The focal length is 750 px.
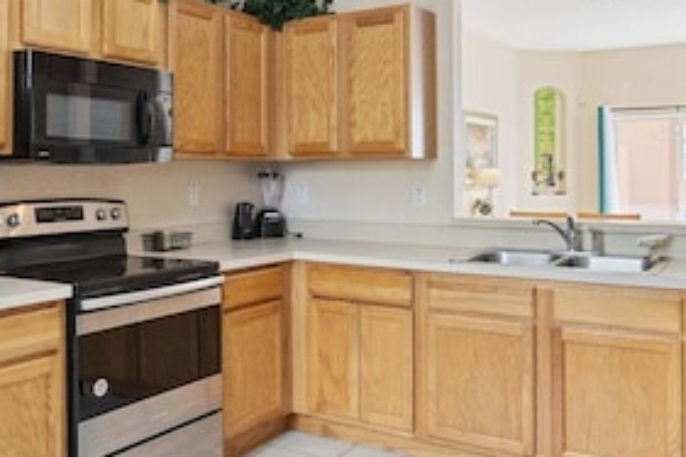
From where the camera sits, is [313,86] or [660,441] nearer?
[660,441]

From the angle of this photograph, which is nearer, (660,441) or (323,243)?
(660,441)

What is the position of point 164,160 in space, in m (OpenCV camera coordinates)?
(-0.77, -0.30, 3.16)

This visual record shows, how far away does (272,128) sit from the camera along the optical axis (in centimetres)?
400

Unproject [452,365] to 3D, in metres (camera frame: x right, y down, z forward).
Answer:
(0.47, 0.58, 3.28)

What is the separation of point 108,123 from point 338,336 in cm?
143

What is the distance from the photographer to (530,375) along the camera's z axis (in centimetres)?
310

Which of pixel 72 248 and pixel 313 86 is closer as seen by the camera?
pixel 72 248

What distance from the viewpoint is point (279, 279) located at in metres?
3.56

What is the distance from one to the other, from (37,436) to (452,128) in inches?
98.9

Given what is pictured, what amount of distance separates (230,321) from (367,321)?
2.09 ft

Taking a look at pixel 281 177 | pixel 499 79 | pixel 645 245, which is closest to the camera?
pixel 645 245

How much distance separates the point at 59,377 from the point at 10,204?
32.9 inches

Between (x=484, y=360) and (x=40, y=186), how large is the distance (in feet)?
6.58

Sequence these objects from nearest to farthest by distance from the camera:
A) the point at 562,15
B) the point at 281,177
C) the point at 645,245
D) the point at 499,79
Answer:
the point at 645,245, the point at 281,177, the point at 562,15, the point at 499,79

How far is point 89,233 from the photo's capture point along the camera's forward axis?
3209mm

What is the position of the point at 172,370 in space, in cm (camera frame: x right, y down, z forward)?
(-66, 54, 285)

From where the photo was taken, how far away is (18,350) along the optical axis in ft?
7.53

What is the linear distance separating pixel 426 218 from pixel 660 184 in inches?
234

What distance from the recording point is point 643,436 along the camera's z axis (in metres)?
2.90

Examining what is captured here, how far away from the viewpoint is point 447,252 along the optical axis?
11.9ft

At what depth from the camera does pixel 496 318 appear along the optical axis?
316 centimetres

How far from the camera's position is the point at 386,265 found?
3.33 metres
